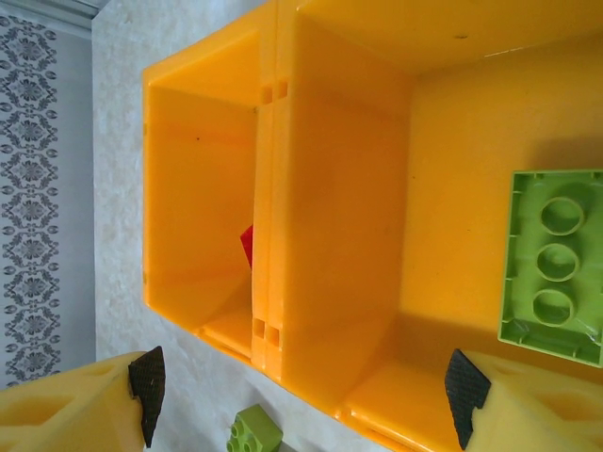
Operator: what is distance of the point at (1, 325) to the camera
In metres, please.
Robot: Approx. 0.547 m
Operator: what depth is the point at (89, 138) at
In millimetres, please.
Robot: Approx. 608 mm
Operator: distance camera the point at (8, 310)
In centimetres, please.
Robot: Approx. 55.2 cm
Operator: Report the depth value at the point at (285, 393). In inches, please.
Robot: Approx. 10.0 in
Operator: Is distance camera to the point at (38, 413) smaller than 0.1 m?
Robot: Yes
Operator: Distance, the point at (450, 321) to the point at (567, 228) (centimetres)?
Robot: Approx. 6.2 cm
